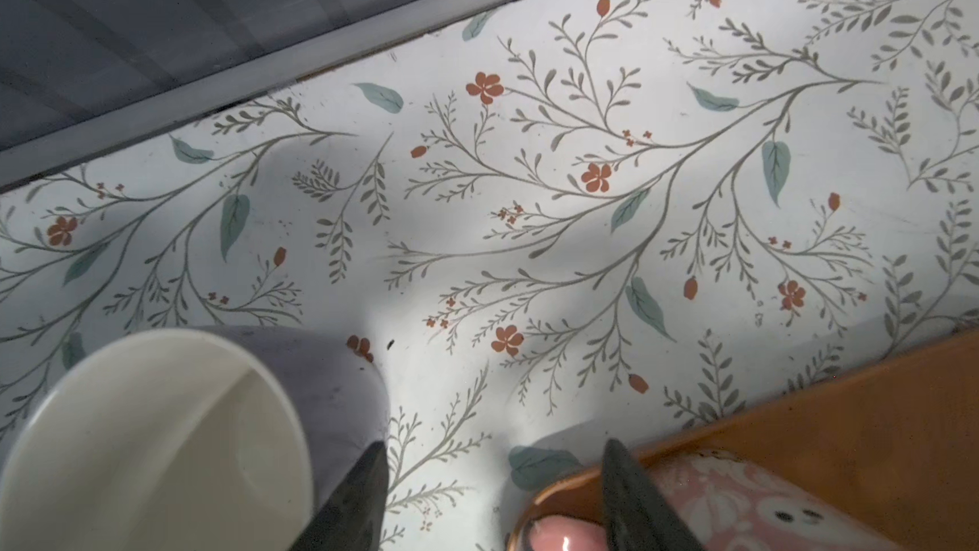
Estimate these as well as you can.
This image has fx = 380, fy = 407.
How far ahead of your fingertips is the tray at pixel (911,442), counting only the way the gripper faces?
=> ~51 millimeters
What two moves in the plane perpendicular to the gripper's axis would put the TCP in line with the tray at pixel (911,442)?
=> Right by 186 millimeters / down by 60 millimeters
